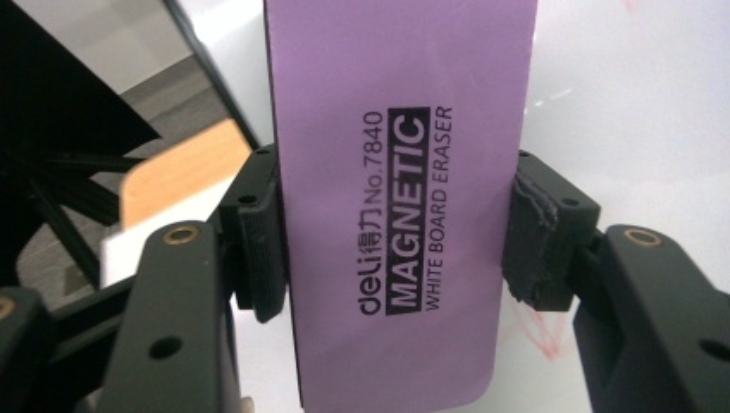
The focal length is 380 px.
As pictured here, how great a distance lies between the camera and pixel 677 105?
0.255m

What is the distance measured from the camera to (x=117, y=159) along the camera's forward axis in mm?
1135

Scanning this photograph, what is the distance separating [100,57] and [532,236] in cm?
177.6

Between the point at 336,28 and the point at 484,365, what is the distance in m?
0.099

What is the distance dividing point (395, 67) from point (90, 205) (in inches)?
54.83

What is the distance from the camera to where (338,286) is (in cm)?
9.4

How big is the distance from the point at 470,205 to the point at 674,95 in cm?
26.3

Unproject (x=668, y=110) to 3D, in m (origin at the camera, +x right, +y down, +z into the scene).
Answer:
(0.208, -0.066, 0.254)

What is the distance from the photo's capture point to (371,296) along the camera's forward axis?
3.80 inches

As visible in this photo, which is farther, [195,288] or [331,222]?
[331,222]

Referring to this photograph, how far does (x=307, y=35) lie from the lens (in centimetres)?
7.6

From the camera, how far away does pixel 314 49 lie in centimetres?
7.7

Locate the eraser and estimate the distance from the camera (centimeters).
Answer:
(396, 181), 8.8 centimeters

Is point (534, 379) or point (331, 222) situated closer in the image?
point (331, 222)

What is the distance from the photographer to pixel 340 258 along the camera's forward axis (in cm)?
9.2

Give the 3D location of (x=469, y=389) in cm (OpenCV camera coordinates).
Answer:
(3.2, 5.6, 11.3)

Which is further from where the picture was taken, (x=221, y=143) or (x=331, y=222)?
(x=221, y=143)

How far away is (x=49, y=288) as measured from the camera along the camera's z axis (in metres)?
1.226
